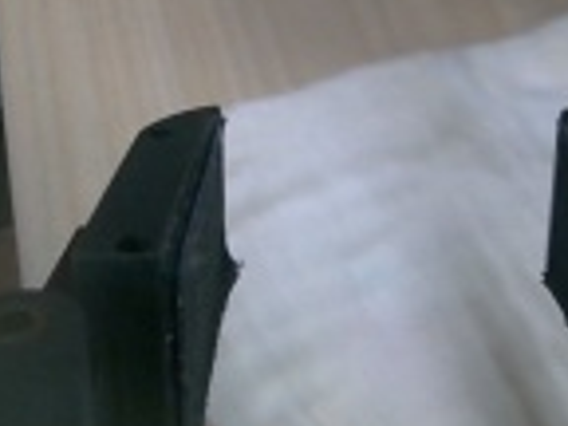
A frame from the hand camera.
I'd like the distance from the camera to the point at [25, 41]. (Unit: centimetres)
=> 20.1
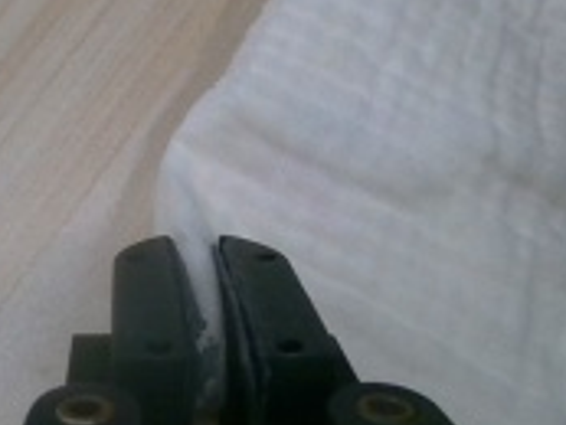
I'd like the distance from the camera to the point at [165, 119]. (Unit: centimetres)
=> 13.4
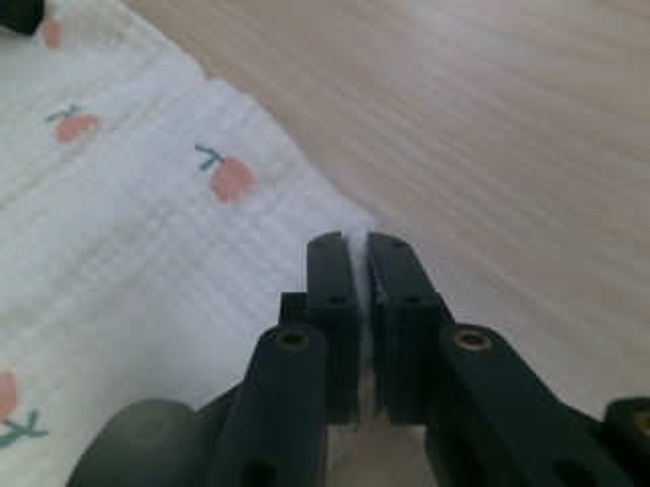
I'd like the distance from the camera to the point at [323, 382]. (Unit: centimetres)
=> 6.1
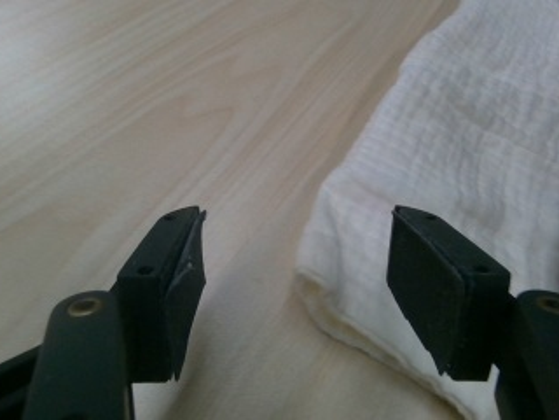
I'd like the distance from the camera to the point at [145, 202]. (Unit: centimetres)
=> 14.6
